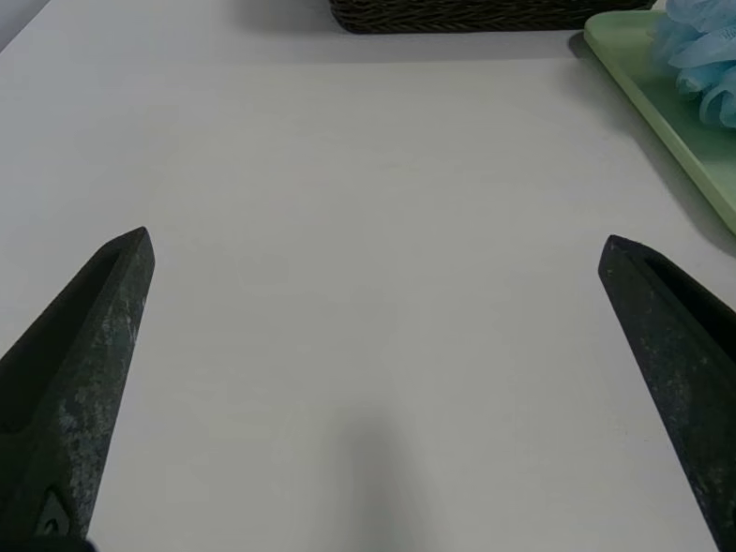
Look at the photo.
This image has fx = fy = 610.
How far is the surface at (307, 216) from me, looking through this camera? The depth is 287 millimeters.
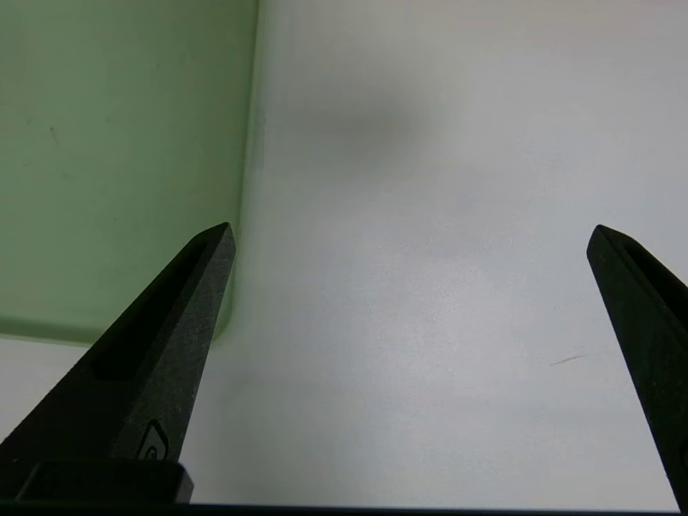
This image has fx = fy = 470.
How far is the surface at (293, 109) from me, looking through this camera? The depth is 257 millimeters.
